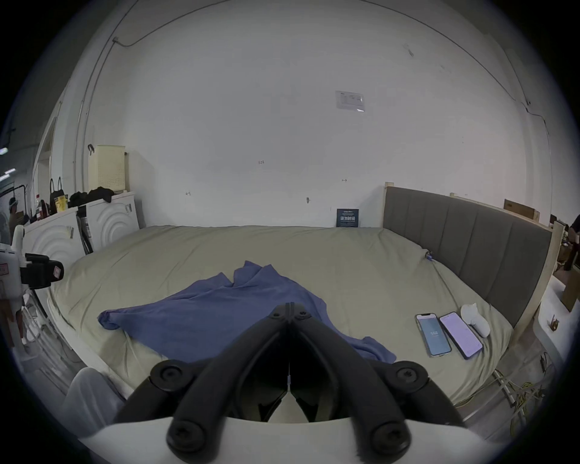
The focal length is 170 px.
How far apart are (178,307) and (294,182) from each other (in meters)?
1.068

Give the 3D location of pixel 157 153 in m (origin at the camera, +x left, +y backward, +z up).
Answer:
(1.203, -1.145, 0.716)

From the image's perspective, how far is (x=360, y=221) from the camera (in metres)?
1.285

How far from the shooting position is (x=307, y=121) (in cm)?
107.6

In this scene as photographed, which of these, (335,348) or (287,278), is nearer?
(335,348)

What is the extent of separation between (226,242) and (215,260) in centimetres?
22.2

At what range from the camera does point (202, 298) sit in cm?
43.3

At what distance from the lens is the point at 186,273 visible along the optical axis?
22.49 inches

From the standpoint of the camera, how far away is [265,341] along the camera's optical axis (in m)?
0.069

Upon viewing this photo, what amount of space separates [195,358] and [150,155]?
173.4 centimetres

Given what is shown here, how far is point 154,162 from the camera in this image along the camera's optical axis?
116.9cm

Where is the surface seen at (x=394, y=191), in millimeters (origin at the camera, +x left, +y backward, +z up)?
(-701, -998, 274)

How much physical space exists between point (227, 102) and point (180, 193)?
0.847 metres

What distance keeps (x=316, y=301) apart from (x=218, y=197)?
1.135 meters

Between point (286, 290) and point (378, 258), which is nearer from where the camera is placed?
point (286, 290)

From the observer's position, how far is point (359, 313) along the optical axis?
405 mm

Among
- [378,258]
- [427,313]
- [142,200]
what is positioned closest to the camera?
[427,313]

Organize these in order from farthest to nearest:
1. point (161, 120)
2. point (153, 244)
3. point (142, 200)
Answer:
point (142, 200) > point (161, 120) > point (153, 244)

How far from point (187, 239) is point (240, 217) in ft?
1.545

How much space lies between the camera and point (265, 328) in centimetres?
7.9

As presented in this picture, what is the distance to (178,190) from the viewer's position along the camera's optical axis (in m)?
1.248

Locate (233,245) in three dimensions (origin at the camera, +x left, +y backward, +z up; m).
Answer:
(0.292, -0.858, -0.069)
